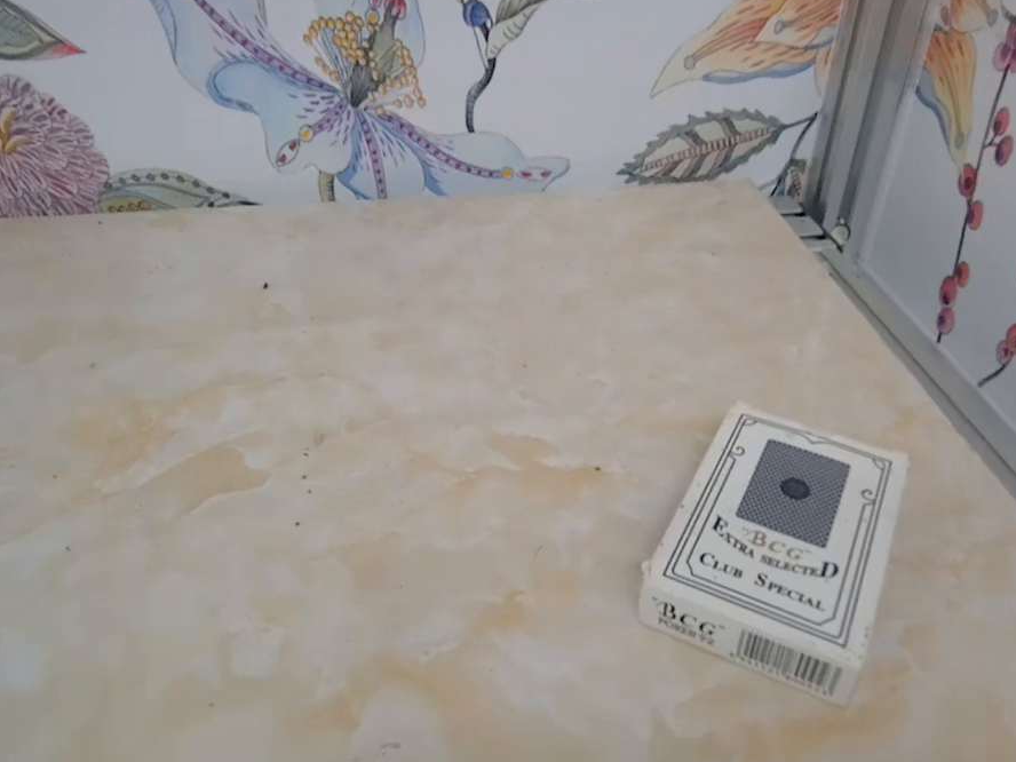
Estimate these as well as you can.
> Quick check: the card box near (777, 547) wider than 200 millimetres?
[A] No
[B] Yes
A
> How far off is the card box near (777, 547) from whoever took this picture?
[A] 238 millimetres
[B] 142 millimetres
A
